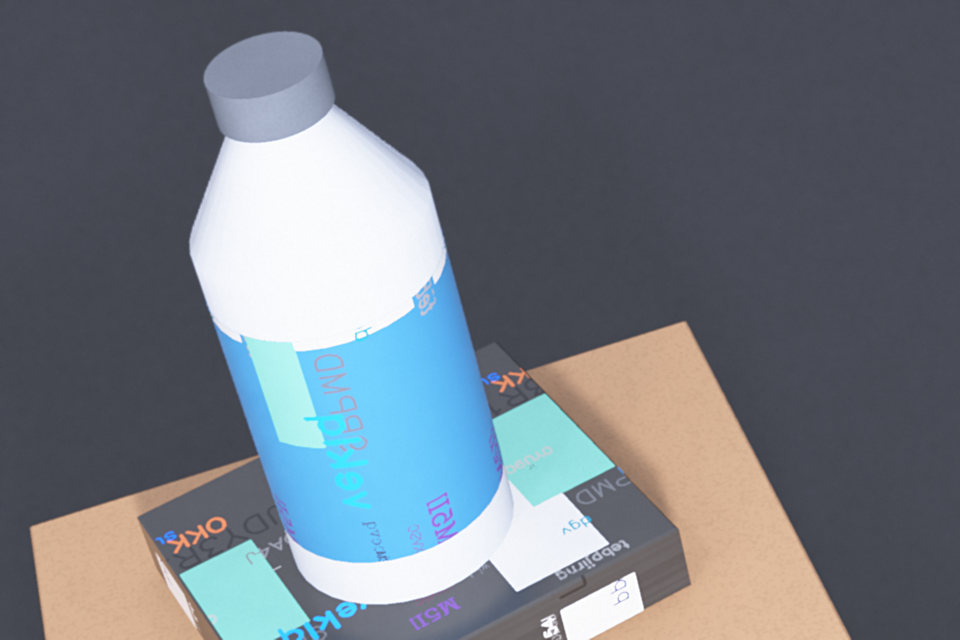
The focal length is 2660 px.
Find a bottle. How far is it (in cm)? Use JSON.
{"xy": [345, 335], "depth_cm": 66.3}
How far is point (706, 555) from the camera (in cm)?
73.8
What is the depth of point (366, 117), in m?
1.282
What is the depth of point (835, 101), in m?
1.207
